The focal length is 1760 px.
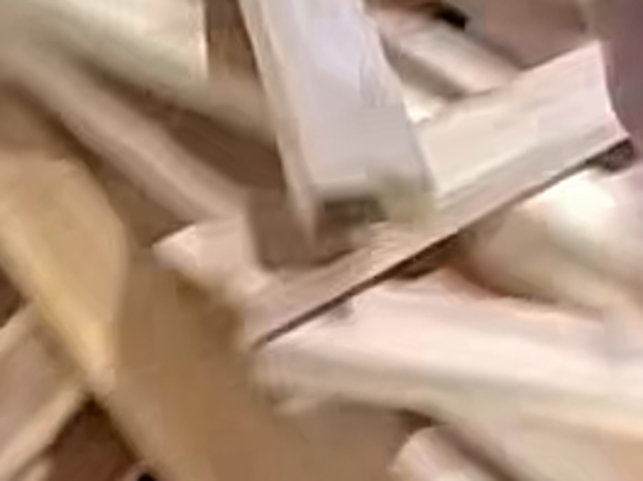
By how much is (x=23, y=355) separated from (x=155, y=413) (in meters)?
0.060

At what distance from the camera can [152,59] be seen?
25.31 inches

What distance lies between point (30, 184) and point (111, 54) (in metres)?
0.062

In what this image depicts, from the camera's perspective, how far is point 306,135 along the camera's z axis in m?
0.532

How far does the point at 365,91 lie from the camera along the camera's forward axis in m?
0.558

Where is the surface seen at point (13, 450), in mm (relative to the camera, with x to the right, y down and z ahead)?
(-112, 76, 640)

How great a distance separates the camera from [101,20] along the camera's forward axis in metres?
0.651

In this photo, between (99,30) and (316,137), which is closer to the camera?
(316,137)

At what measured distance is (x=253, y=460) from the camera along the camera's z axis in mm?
625

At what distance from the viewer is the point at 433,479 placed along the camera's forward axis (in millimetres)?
608

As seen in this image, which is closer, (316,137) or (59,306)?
(316,137)

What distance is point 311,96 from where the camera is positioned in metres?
0.544

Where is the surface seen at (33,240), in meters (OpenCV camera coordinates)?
(-0.110, 0.000, 0.670)

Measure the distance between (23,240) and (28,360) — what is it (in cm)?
4.6

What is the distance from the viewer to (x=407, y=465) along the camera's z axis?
0.612 meters

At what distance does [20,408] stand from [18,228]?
0.234 ft

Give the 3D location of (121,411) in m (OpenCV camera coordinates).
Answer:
(-0.074, 0.063, 0.653)

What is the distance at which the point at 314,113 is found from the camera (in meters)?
0.539

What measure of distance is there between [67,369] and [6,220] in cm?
6.4
